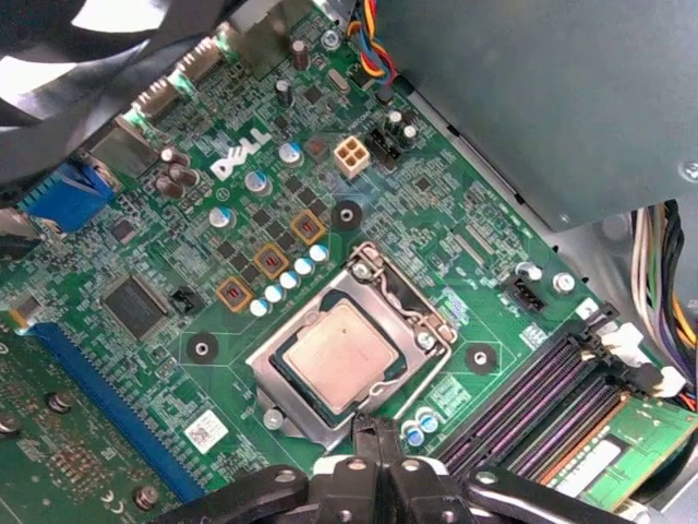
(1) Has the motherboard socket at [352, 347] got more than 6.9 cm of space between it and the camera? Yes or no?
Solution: yes
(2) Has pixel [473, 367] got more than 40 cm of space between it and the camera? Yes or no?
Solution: no
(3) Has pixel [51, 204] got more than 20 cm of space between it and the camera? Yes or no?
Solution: no
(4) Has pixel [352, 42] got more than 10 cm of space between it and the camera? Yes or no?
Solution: yes
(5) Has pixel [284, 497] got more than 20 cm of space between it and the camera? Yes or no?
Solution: no
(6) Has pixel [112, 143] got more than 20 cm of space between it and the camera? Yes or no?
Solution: no
